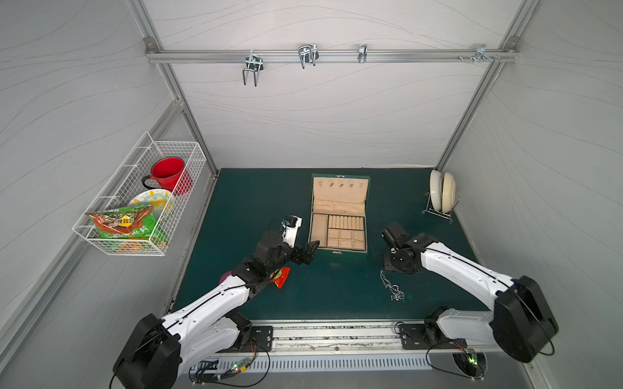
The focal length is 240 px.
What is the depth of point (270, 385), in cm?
68.1
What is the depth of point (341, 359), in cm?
72.2
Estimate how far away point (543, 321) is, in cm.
43.1
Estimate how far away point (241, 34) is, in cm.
79.4
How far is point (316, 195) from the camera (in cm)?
99.2
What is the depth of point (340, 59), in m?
0.805
